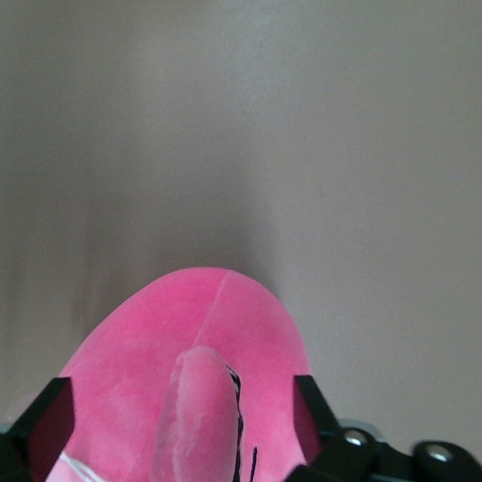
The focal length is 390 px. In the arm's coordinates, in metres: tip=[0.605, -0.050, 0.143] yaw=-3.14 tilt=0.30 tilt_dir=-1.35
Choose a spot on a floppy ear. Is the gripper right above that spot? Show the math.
Floppy ear: at (199, 412)
Where the gripper would land: (189, 375)
Error right in the picture ~ 0.005 m
Error up in the picture ~ -0.016 m
Picture right, in the arm's axes = (cos(yaw), sin(yaw)) = (cos(-3.14), sin(-3.14)) = (-1.000, -0.002)
Picture up, in the arm's axes = (-sin(yaw), cos(yaw)) = (0.002, -1.000)
Move = error right * picture right + error up * picture up = 0.005 * (-1.000, -0.002) + (-0.016) * (0.002, -1.000) = (-0.005, 0.016) m
New position = tip + move = (0.605, -0.050) + (-0.005, 0.016) = (0.600, -0.034) m
Length of the move = sqrt((-0.005)**2 + 0.016**2) = 0.017 m
Lined up (within 0.02 m)? 0.017 < 0.02, so yes
